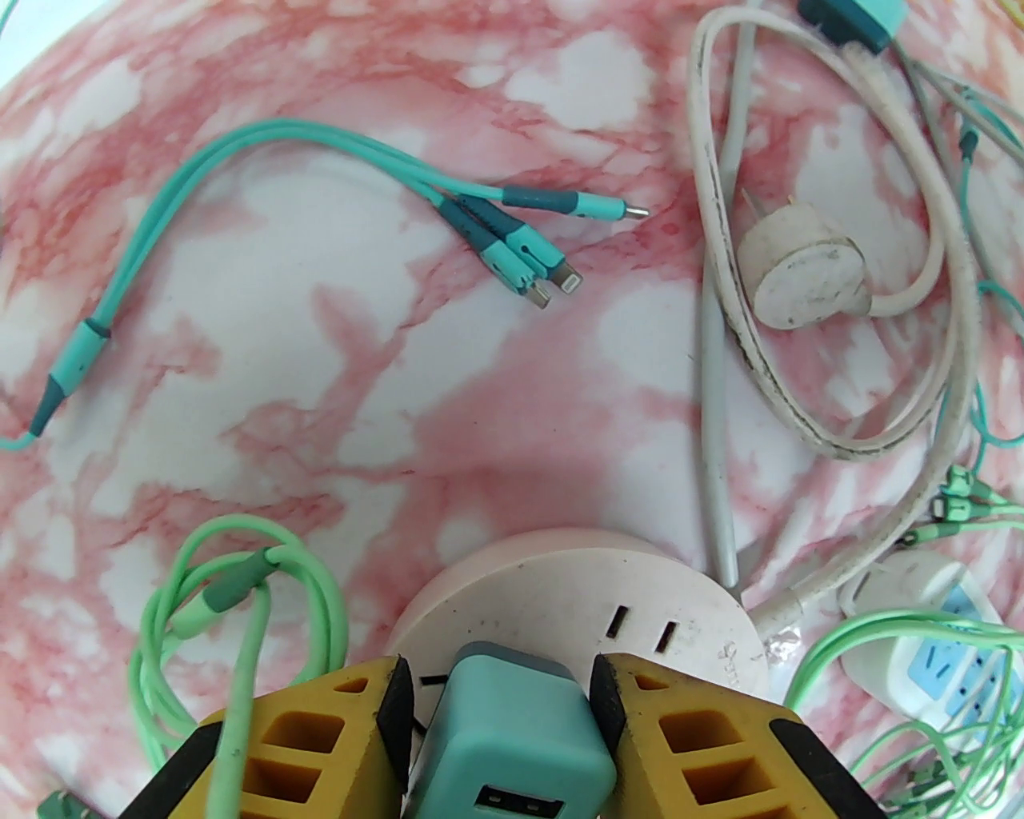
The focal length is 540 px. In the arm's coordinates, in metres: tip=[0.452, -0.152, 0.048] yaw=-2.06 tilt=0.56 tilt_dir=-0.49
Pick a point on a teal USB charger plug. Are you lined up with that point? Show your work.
Teal USB charger plug: at (512, 744)
Going straight down, the gripper lands at: (468, 661)
Gap right in the image ≈ 0.006 m
Gap up in the image ≈ 0.000 m
Image right, in the arm's axes = (cos(yaw), sin(yaw)) = (cos(-2.06), sin(-2.06)) = (-0.470, -0.883)
Image up, in the arm's axes = (-sin(yaw), cos(yaw)) = (0.883, -0.470)
Move = gap right * image right + gap up * image up = 0.006 * (-0.470, -0.883) + 0.000 * (0.883, -0.470) = (-0.003, -0.005) m
New position = tip + move = (0.452, -0.152) + (-0.003, -0.005) = (0.449, -0.157) m
Length of the move = sqrt((-0.003)^2 + (-0.005)^2) = 0.006 m
Lined up (within 0.02 m)? 0.006 < 0.02, so yes
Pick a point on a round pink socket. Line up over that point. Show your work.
Round pink socket: at (576, 584)
Going straight down, the gripper lands at: (468, 661)
Gap right in the image ≈ 0.022 m
Gap up in the image ≈ 0.012 m
Image right, in the arm's axes = (cos(yaw), sin(yaw)) = (cos(-2.06), sin(-2.06)) = (-0.470, -0.883)
Image up, in the arm's axes = (-sin(yaw), cos(yaw)) = (0.883, -0.470)
Move = gap right * image right + gap up * image up = 0.022 * (-0.470, -0.883) + 0.012 * (0.883, -0.470) = (0.000, -0.025) m
New position = tip + move = (0.452, -0.152) + (0.000, -0.025) = (0.452, -0.177) m
Length of the move = sqrt(0.000^2 + (-0.025)^2) = 0.025 m
Lined up already (within 0.02 m)? 0.025 >= 0.02, so no
